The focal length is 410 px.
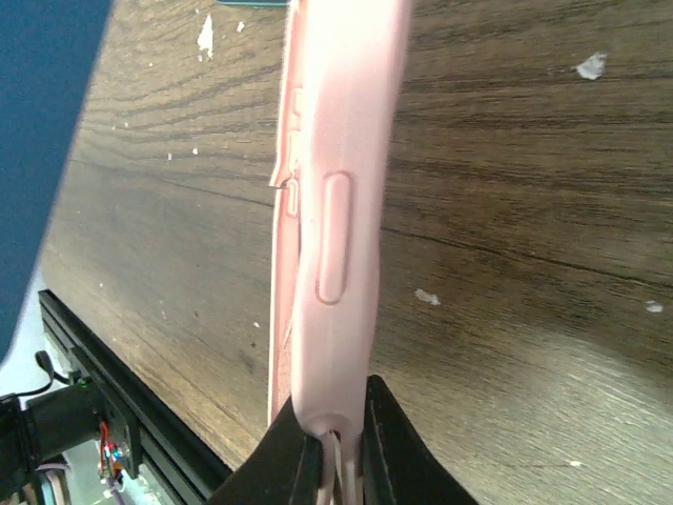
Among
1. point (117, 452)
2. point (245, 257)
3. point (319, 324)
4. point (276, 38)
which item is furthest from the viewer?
point (117, 452)

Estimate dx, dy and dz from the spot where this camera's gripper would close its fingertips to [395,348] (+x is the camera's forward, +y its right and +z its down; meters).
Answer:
(0.056, 0.021, 0.001)

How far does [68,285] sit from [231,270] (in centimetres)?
38.3

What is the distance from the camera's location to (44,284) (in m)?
0.599

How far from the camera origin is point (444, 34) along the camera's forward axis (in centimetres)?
11.8

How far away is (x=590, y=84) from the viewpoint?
0.096 metres

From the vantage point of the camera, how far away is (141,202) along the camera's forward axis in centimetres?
29.4

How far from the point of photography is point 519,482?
0.125 meters

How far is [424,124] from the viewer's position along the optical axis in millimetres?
128

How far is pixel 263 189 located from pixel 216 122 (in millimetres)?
50

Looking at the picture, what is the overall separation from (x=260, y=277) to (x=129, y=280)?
190 millimetres

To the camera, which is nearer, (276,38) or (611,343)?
(611,343)

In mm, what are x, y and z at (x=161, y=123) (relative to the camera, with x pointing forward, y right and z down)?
(253, -107, -80)

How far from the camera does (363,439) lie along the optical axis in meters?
0.071

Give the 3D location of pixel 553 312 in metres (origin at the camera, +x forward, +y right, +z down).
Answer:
(0.110, 0.059, 0.016)

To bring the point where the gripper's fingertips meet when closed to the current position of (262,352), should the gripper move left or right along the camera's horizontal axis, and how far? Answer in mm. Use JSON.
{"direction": "left", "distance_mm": 39}

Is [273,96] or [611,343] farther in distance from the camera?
[273,96]

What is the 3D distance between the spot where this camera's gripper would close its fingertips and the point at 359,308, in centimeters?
4.5

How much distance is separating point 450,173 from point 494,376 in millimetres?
64

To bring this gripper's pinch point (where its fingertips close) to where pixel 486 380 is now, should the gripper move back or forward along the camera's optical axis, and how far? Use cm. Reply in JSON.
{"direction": "forward", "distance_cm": 3.2}

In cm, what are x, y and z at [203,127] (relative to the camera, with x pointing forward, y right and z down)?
(21.9, -7.0, -6.7)

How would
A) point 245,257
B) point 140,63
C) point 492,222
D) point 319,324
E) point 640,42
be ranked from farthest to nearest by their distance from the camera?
point 140,63
point 245,257
point 492,222
point 640,42
point 319,324

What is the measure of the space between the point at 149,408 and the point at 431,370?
0.316 metres

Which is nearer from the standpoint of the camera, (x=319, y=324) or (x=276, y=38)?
(x=319, y=324)

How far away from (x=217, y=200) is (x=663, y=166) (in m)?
0.190

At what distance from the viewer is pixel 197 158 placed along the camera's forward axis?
229 mm

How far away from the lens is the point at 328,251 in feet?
0.183
